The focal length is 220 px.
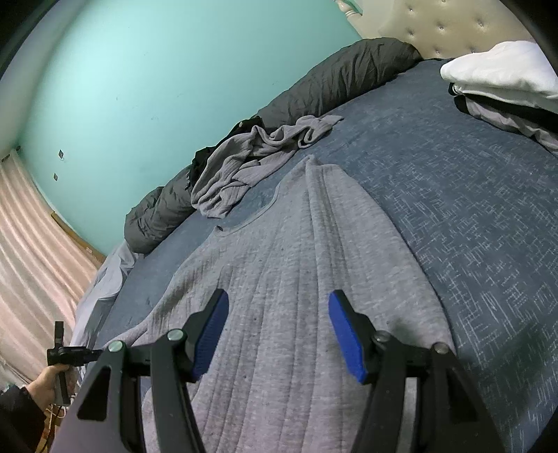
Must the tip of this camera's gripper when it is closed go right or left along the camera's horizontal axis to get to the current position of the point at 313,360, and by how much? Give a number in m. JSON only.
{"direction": "right", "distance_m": 0.031}

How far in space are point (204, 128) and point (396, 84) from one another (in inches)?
40.54

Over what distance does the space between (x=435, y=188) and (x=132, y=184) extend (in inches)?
65.91

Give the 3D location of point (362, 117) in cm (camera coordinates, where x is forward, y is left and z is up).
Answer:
(53.2, -25.4, 36.5)

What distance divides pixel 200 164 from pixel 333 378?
2.728 feet

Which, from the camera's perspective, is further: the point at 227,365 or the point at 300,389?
the point at 227,365

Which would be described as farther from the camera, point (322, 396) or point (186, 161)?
point (186, 161)

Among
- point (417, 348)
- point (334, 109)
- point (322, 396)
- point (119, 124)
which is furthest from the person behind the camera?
point (119, 124)

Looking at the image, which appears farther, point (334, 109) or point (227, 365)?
point (334, 109)

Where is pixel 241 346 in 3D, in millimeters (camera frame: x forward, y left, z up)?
(250, 47, -139)

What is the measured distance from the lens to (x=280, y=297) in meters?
0.256

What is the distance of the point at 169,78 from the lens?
2.866 ft

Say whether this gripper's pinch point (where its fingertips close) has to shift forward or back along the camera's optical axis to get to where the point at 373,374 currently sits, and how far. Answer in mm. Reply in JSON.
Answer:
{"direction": "back", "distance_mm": 69}

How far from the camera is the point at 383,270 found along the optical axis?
191 mm

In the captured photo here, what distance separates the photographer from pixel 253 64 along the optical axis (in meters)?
0.880

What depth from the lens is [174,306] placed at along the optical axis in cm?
41.8

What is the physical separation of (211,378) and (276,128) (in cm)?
82.2

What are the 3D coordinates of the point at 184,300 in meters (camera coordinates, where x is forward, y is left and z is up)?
(0.411, 0.199, -0.132)

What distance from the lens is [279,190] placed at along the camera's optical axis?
1.604 feet

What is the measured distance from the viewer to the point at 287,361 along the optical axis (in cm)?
18.9

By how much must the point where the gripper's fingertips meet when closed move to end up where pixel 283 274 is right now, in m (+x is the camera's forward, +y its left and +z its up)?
(0.155, -0.006, -0.011)

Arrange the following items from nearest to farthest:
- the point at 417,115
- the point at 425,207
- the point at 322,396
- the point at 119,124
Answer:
the point at 322,396 → the point at 425,207 → the point at 417,115 → the point at 119,124

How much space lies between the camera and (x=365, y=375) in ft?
0.201

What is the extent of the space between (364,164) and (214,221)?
0.505 metres

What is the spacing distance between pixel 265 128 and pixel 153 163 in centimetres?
88.7

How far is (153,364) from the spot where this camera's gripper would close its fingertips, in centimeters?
8.6

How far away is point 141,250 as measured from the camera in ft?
3.458
